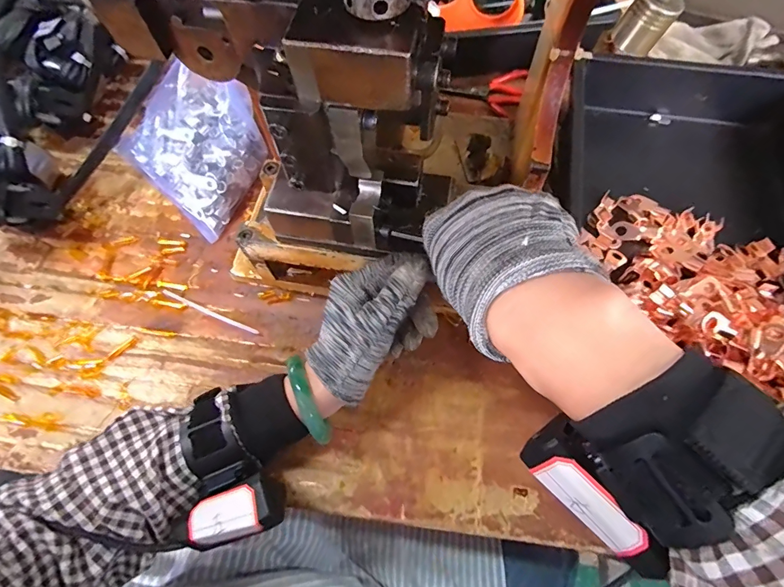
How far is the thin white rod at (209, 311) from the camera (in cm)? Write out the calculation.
Edge pixels: (162, 291), (259, 334)
Physical size ≈ 10.1 cm
Size in the image = √((259 − 162)² + (334 − 291)²) = 106 px
Focal length ≈ 410 px
Depth = focal length × physical size ÷ size in the image = 410 × 10.1 ÷ 106 = 39.1 cm
